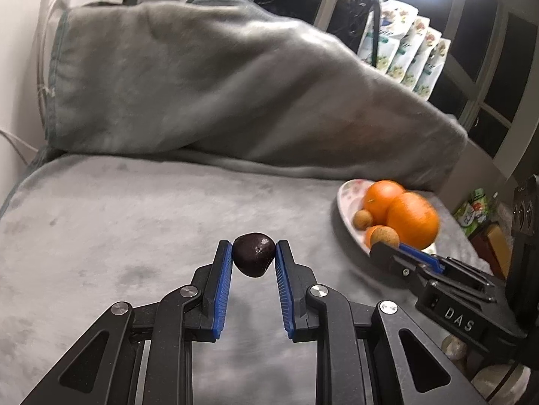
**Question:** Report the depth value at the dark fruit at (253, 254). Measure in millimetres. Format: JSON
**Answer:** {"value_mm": 112}

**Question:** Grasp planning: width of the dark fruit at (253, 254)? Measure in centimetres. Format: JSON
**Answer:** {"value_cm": 2}

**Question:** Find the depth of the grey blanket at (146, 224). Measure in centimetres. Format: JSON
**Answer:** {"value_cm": 21}

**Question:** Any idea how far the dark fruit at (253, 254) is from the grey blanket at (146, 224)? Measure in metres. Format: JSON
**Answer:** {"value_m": 0.14}

